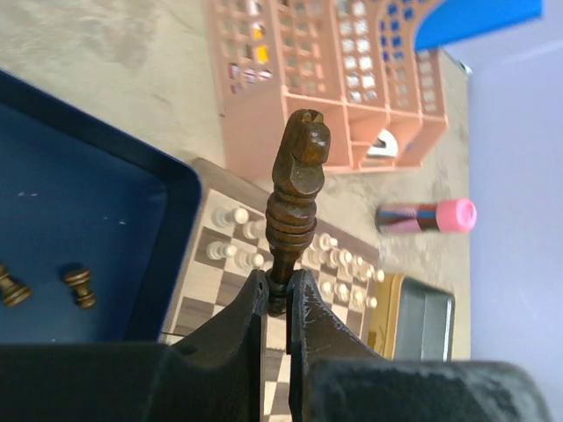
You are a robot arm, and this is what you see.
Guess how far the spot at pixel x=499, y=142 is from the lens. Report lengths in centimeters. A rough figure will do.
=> 80 cm.
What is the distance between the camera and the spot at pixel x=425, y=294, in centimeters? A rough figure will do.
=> 61 cm.
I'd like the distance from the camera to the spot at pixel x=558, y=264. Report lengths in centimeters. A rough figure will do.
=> 69 cm.
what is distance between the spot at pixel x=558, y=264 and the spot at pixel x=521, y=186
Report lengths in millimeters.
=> 172 mm.
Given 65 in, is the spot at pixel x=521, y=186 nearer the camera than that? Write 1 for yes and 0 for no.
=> 1
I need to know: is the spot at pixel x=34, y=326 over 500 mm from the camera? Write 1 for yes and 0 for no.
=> 0
